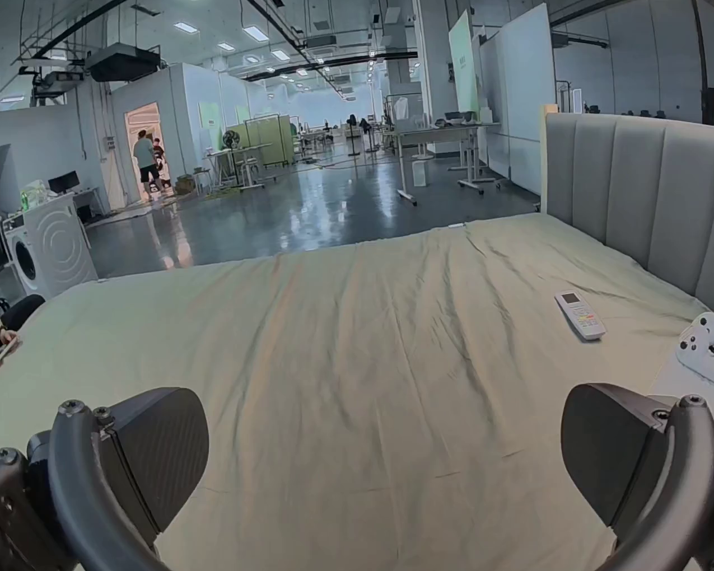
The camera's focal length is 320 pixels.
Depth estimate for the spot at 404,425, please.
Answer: 40.2 cm
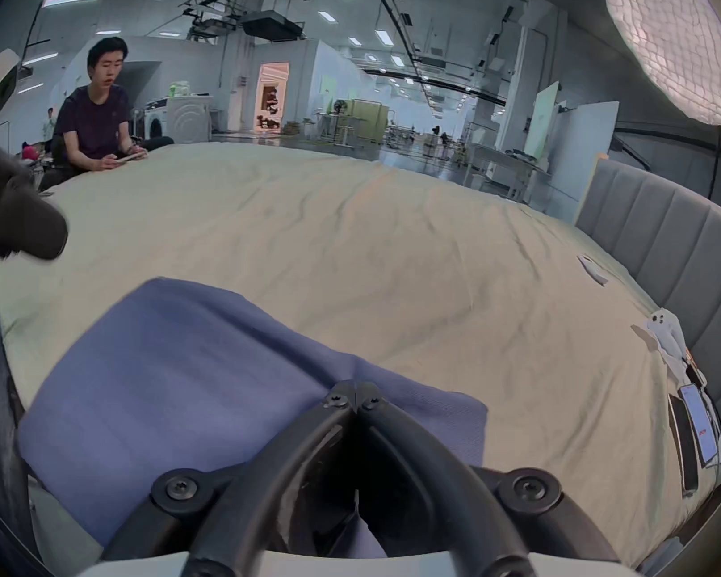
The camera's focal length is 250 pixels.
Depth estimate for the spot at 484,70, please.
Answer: 453.4 cm
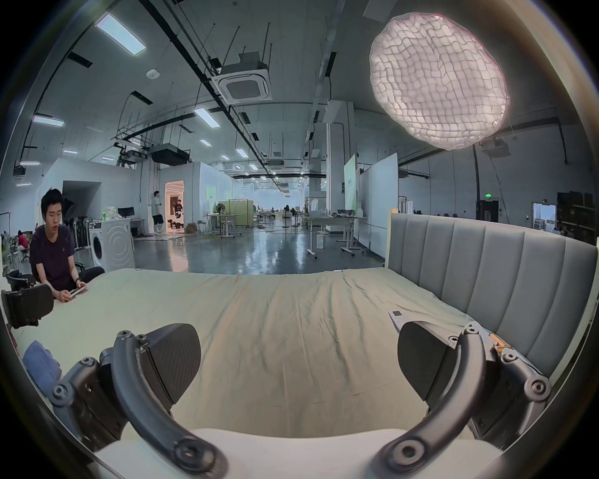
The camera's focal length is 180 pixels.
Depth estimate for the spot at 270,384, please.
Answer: 30.0 cm
